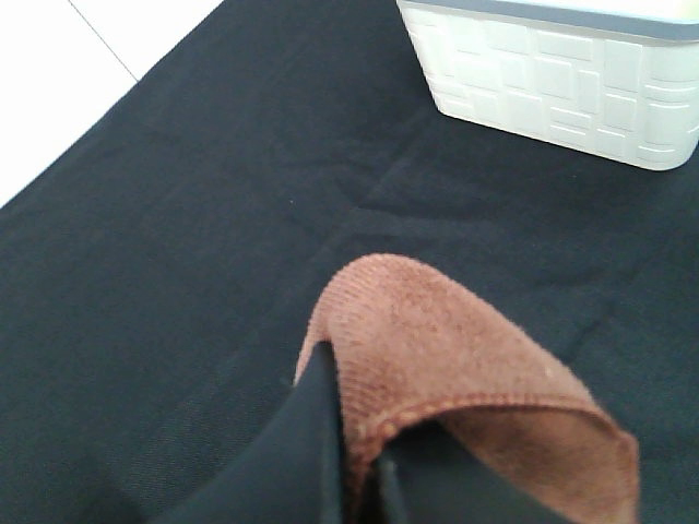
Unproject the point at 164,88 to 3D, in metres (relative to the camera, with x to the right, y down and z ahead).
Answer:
(-0.333, -0.272, 0.988)

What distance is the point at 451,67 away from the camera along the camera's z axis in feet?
2.06

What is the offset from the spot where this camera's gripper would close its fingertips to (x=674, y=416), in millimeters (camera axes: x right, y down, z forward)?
(277, 120, 341)

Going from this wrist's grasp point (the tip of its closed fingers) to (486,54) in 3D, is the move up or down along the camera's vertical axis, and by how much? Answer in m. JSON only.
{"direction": "up", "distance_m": 0.227}

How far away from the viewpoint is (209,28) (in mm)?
1039

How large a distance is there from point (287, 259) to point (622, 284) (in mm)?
381

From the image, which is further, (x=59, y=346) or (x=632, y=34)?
(x=59, y=346)

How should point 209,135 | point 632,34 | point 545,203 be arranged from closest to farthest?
point 632,34
point 545,203
point 209,135

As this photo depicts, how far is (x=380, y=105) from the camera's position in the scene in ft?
2.54

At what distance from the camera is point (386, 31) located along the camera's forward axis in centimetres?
85.4

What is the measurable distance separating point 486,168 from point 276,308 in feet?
1.01

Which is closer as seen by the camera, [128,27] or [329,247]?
[329,247]

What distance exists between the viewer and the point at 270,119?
2.769 feet

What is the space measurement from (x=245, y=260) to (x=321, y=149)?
19.4cm

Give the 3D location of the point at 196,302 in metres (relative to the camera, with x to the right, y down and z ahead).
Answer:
(-0.198, 0.085, 0.706)

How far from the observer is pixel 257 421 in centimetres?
59.4

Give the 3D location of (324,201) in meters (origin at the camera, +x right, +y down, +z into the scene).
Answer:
(-0.030, -0.049, 0.720)

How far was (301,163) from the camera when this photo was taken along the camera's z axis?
771 millimetres

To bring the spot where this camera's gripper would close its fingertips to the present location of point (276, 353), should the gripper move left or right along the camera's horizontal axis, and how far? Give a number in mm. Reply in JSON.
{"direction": "left", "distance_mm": 82}

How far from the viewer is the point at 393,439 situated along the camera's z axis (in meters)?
0.08

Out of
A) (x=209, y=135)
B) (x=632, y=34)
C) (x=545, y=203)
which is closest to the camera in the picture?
(x=632, y=34)

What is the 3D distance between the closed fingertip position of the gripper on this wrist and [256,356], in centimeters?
53.6

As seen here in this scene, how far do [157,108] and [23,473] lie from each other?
1.971 feet

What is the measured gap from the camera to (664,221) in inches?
21.56

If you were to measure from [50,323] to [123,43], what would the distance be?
0.50m

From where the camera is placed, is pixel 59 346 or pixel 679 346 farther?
pixel 59 346

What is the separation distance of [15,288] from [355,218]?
55.0 cm
